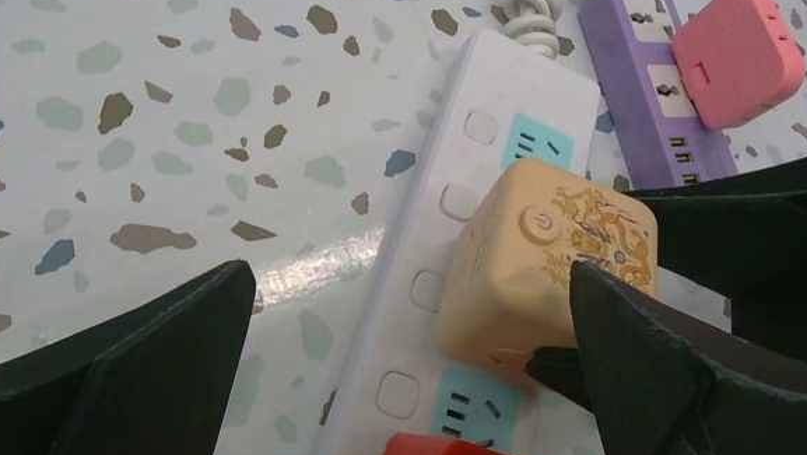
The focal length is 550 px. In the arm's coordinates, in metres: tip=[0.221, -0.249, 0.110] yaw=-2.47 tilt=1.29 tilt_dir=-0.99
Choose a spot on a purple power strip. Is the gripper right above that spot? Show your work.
Purple power strip: at (628, 20)
Spot straight below the gripper: (347, 333)
Error right in the picture ≈ 0.147 m
Error up in the picture ≈ 0.183 m
Picture right, in the arm's axes = (cos(yaw), sin(yaw)) = (cos(-2.47), sin(-2.47)) = (-0.783, -0.622)
Picture up, in the arm's axes = (-sin(yaw), cos(yaw)) = (0.622, -0.783)
Move = error right · picture right + error up · picture up = 0.147 · (-0.783, -0.622) + 0.183 · (0.622, -0.783) = (-0.001, -0.235) m
Goal = tip + move = (0.221, -0.249) + (-0.001, -0.235) = (0.220, -0.484) m
Length of the move = √((-0.001)² + (-0.235)²) = 0.235 m
Lined up (within 0.02 m)? 0.235 ≥ 0.02, so no
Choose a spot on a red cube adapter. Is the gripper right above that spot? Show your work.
Red cube adapter: at (740, 62)
Spot straight below the gripper: (347, 333)
Error right in the picture ≈ 0.180 m
Error up in the picture ≈ 0.135 m
Picture right, in the arm's axes = (cos(yaw), sin(yaw)) = (cos(-2.47), sin(-2.47)) = (-0.783, -0.622)
Picture up, in the arm's axes = (-sin(yaw), cos(yaw)) = (0.622, -0.783)
Move = error right · picture right + error up · picture up = 0.180 · (-0.783, -0.622) + 0.135 · (0.622, -0.783) = (-0.057, -0.218) m
Goal = tip + move = (0.221, -0.249) + (-0.057, -0.218) = (0.164, -0.467) m
Length of the move = √((-0.057)² + (-0.218)²) = 0.225 m
Lined up (within 0.02 m)? 0.225 ≥ 0.02, so no
